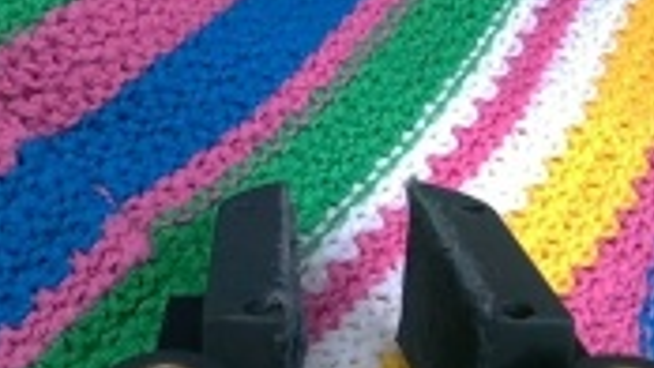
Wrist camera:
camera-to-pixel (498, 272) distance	7.8cm.
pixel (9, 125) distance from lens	9.1cm.
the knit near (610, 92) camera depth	13.1cm.
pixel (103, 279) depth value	8.9cm.
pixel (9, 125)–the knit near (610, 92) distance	9.0cm.
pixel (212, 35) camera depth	10.8cm.
